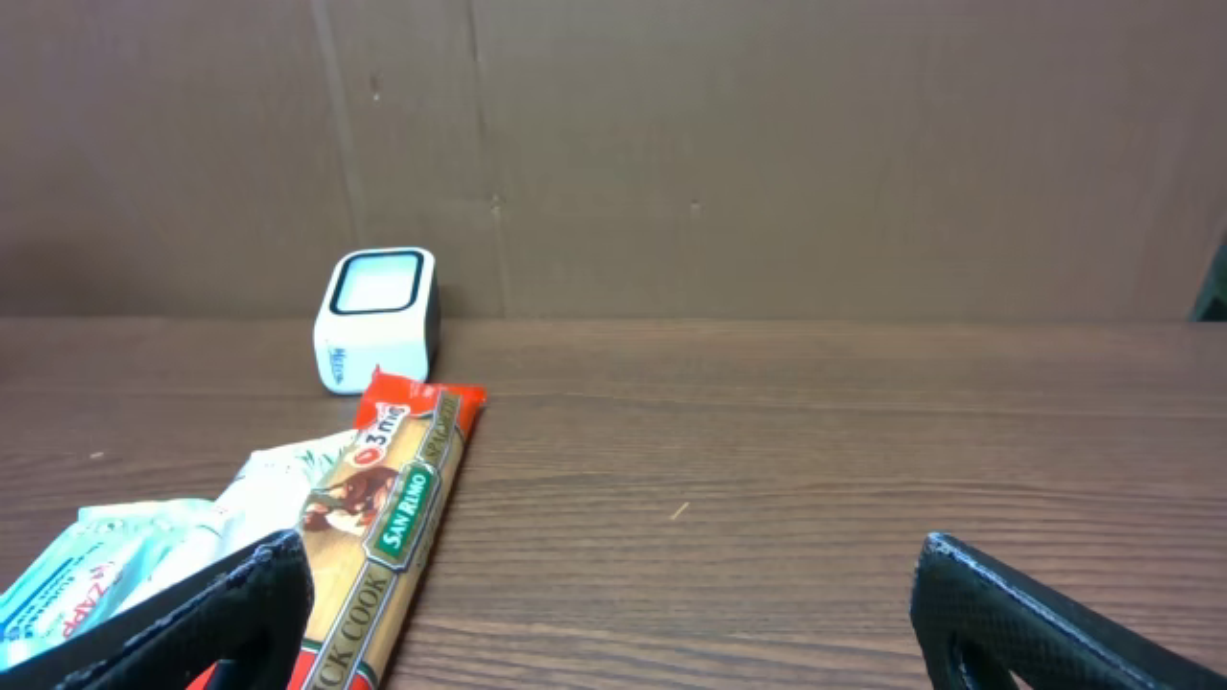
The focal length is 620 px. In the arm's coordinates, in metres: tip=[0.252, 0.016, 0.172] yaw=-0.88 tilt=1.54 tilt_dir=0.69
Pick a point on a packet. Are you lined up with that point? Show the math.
Packet: pixel (372, 510)
Where the gripper would land if lowered vertically: below the image
Offset right in the image ≈ -0.131 m
Offset up in the image ≈ 0.188 m
Image right, in the arm's axes = (cos(yaw), sin(yaw)) = (cos(-0.88), sin(-0.88)) = (0.637, -0.771)
Image up, in the arm's axes = (-sin(yaw), cos(yaw)) = (0.771, 0.637)
Move = offset right × image right + offset up × image up = -0.131 × (0.637, -0.771) + 0.188 × (0.771, 0.637) = (0.062, 0.221) m
New position = tip + move = (0.252, 0.016) + (0.062, 0.221) = (0.314, 0.237) m
Distance to move = √(0.062² + 0.221²) = 0.230 m
Lined up (within 0.02 m)? 0.230 ≥ 0.02, so no
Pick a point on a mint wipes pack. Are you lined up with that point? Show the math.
Mint wipes pack: pixel (66, 595)
Where the gripper would land if lowered vertically: below the image
Offset right in the image ≈ -0.263 m
Offset up in the image ≈ 0.139 m
Image right, in the arm's axes = (cos(yaw), sin(yaw)) = (cos(-0.88), sin(-0.88)) = (0.637, -0.771)
Image up, in the arm's axes = (-sin(yaw), cos(yaw)) = (0.771, 0.637)
Move = offset right × image right + offset up × image up = -0.263 × (0.637, -0.771) + 0.139 × (0.771, 0.637) = (-0.060, 0.291) m
New position = tip + move = (0.252, 0.016) + (-0.060, 0.291) = (0.192, 0.307) m
Distance to move = √((-0.060)² + 0.291²) = 0.297 m
Lined up (within 0.02 m)? 0.297 ≥ 0.02, so no
